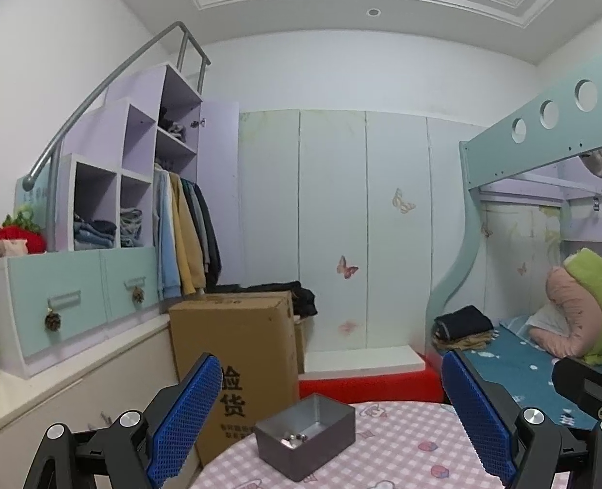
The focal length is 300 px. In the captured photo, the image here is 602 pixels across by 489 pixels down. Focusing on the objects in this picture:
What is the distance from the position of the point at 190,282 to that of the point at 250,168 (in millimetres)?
828

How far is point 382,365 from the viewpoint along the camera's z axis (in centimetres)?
141.2

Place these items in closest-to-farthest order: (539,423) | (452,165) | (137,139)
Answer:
(539,423) → (137,139) → (452,165)

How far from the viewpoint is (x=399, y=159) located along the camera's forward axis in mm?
1705

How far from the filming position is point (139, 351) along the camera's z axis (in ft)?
2.75

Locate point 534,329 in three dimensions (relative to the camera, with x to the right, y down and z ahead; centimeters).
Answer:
(132.2, 45.1, 127.1)

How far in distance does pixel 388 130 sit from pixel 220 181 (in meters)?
1.05

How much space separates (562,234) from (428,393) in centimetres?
157.4

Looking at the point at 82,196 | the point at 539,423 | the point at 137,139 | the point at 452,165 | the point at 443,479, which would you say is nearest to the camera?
the point at 539,423

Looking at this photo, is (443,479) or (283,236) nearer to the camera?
(443,479)

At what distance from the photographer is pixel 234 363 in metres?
1.02

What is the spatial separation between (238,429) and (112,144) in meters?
1.22

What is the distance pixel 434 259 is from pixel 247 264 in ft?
3.68

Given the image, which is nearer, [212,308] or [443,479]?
[443,479]

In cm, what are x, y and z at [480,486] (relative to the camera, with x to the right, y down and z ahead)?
(23.7, 32.2, 24.8)

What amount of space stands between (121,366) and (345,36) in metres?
2.26

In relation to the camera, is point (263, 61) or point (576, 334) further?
point (263, 61)

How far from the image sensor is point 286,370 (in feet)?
3.35

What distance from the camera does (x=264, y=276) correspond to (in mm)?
1741

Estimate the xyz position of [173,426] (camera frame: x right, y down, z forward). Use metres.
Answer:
(-0.040, 0.053, 0.073)

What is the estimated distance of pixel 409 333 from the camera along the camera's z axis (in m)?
1.69

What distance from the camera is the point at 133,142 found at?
1.19 meters

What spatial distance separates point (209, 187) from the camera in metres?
1.67
